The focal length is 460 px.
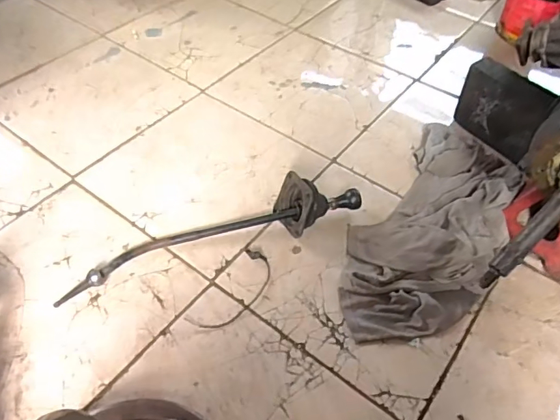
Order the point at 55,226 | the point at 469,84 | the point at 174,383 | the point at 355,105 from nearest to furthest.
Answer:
the point at 174,383
the point at 55,226
the point at 469,84
the point at 355,105

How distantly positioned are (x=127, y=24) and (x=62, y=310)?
0.82 metres

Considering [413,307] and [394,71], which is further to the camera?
[394,71]

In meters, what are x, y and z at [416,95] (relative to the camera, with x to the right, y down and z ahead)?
(0.344, -0.289, 1.173)

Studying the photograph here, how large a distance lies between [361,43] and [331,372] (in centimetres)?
91.2

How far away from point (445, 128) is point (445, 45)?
342 mm

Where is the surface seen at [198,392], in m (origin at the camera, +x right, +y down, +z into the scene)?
(-0.125, 0.280, 0.699)

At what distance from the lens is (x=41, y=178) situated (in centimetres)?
92.7

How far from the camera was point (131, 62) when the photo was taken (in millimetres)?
1152

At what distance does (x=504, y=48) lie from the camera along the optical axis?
126.9 cm

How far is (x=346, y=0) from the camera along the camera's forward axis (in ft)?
4.50

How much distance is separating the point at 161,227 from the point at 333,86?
0.57 metres

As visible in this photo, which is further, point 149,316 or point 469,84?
point 469,84

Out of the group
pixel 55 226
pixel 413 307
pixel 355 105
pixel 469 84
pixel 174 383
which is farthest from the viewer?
pixel 355 105

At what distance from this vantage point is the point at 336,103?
1120mm

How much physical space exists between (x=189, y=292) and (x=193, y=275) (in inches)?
1.38

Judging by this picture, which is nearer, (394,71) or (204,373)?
(204,373)

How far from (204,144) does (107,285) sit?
378 millimetres

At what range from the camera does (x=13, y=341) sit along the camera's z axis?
2.392 ft

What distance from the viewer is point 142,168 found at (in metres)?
0.96

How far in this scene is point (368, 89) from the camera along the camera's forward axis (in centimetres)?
115.0

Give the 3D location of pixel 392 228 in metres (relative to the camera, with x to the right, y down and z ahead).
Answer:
(0.213, 0.036, 0.874)

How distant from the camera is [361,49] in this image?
126.0 cm
